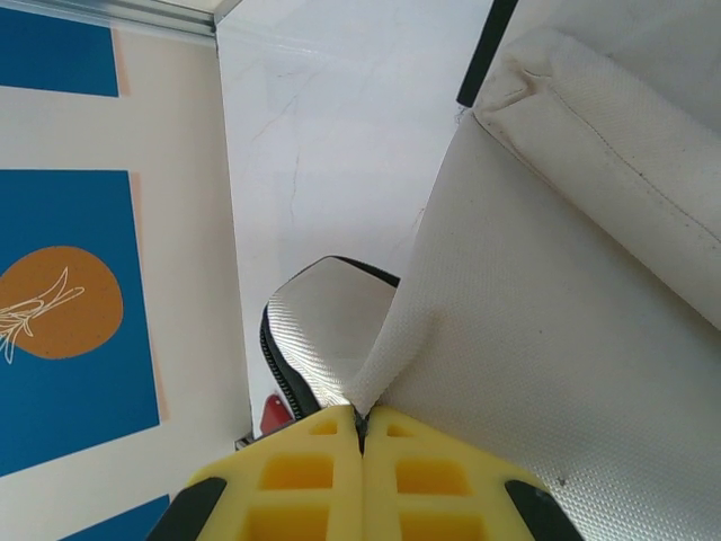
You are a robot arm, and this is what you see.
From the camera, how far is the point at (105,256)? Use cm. 65.9
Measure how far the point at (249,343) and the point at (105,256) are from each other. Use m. 0.252
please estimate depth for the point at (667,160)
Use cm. 20.0
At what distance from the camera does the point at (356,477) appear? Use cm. 6.5
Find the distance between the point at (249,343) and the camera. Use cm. 71.5
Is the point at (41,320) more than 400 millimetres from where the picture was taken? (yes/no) yes
